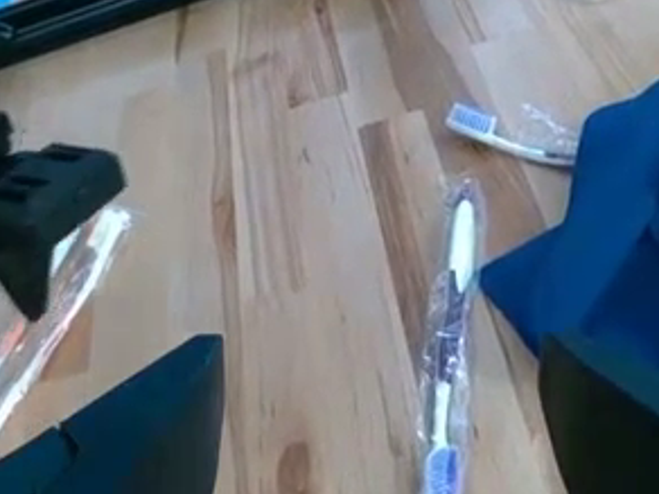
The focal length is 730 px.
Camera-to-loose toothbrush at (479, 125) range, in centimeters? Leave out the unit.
44.1
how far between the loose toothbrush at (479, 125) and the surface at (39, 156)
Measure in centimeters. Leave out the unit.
25.2
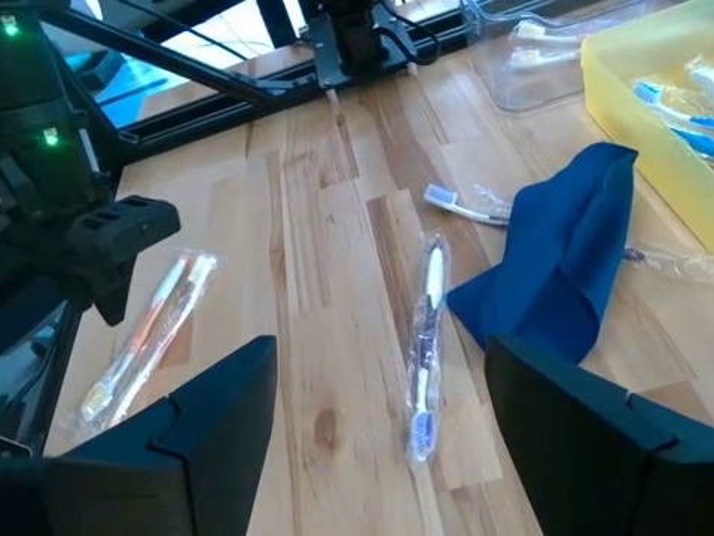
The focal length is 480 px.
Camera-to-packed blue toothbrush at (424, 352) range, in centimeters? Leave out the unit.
35.7
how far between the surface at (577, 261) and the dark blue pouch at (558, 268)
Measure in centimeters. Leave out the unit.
1.5
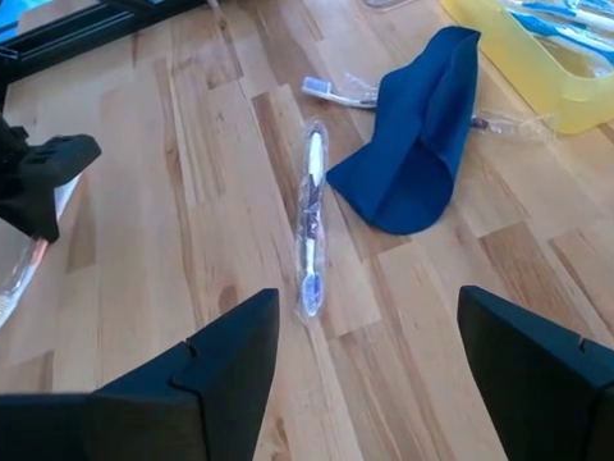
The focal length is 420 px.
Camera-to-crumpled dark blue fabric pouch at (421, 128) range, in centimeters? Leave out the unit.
34.1
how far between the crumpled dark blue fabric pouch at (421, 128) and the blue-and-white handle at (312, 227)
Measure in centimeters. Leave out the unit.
12.3
